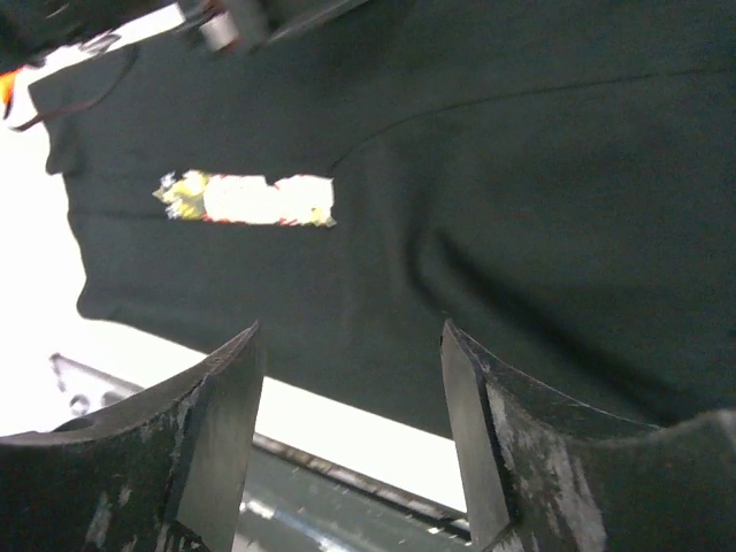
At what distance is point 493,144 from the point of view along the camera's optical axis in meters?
0.210

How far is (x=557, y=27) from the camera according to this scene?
0.595 feet

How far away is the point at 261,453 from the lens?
40.7cm

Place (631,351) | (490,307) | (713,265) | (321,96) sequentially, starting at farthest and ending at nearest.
(321,96)
(490,307)
(631,351)
(713,265)

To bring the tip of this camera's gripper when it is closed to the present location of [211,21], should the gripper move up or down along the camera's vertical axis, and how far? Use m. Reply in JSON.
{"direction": "up", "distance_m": 0.111}

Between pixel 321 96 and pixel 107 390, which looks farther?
pixel 107 390

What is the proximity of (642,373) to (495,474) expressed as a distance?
141mm

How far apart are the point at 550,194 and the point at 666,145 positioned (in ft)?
0.153

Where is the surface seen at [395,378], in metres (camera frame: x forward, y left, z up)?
(0.287, -0.015, -0.064)

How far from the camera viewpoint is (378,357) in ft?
0.952

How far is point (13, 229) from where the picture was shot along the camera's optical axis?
64.9cm

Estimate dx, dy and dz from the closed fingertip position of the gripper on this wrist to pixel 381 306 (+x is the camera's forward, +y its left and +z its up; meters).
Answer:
(0.128, -0.012, 0.002)

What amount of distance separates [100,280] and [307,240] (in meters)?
0.322

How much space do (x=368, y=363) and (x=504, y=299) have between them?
108 millimetres

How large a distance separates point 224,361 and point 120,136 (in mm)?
380

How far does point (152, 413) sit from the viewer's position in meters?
0.080

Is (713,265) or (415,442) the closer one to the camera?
(713,265)

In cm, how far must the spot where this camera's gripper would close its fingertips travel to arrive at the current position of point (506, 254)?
10.6

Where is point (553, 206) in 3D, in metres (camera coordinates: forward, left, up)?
(0.201, -0.082, 0.032)

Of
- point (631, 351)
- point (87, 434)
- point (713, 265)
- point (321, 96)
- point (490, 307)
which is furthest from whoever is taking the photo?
point (321, 96)

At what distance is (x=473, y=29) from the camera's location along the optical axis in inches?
7.95

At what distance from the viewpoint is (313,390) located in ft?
1.113

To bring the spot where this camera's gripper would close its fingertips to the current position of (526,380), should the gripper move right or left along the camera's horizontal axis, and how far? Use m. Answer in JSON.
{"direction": "right", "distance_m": 0.040}

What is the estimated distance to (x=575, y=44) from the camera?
17.9 centimetres

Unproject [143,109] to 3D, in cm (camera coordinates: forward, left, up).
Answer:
(37.6, 19.2, 14.2)

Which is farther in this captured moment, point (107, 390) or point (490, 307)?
point (107, 390)

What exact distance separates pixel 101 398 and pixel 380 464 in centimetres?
46.8
